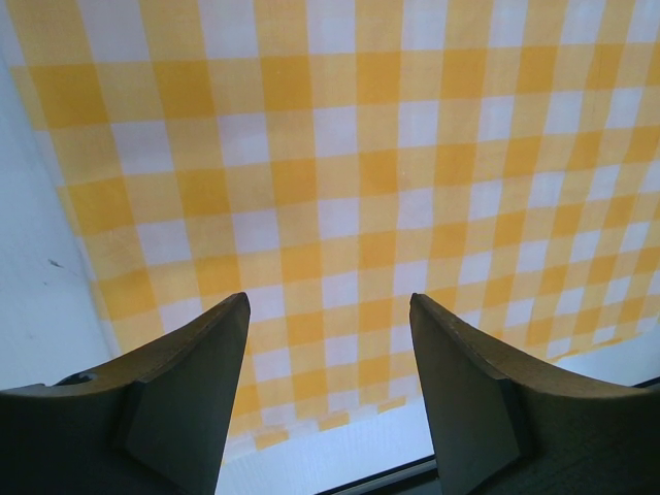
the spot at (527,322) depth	334 millimetres.
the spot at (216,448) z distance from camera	110 millimetres.
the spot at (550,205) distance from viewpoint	285 millimetres.
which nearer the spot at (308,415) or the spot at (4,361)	The spot at (4,361).
